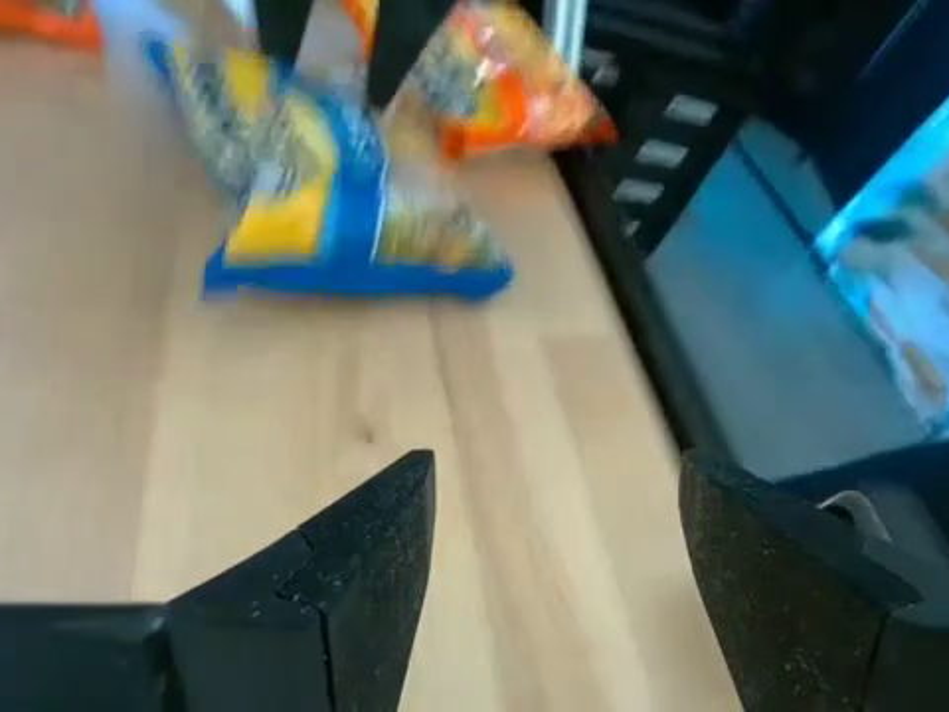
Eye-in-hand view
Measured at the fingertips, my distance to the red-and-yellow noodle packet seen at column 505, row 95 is 28.8 cm.
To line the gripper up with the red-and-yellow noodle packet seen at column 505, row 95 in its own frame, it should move 0.6 cm to the left and 7.3 cm up.
